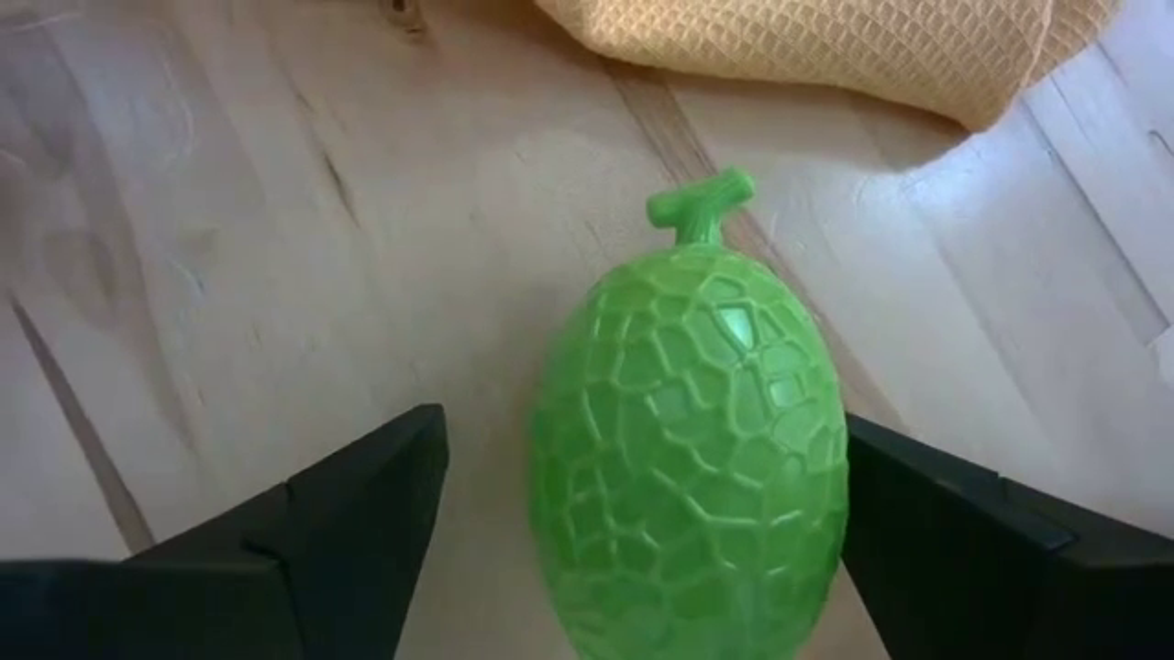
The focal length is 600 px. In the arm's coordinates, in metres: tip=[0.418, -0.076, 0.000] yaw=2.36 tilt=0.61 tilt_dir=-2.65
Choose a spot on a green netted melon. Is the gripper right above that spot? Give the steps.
Green netted melon: pixel (688, 457)
Where the gripper would land: (641, 429)
Gap right in the picture ≈ -0.005 m, after correcting for the viewing angle (in raw pixels, the point is right of the landing spot)
Gap up in the picture ≈ -0.005 m
Picture right, in the arm's axes = (cos(yaw), sin(yaw)) = (cos(2.36), sin(2.36)) = (-0.710, 0.704)
Picture up, in the arm's axes = (-sin(yaw), cos(yaw)) = (-0.704, -0.710)
Move = gap right × picture right + gap up × picture up = -0.005 × (-0.710, 0.704) + (-0.005) × (-0.704, -0.710) = (0.007, 0.000) m
New position = tip + move = (0.418, -0.076) + (0.007, 0.000) = (0.425, -0.076) m
Length of the move = √(0.007² + 0.000²) = 0.007 m
Lined up (within 0.02 m)? 0.007 < 0.02, so yes
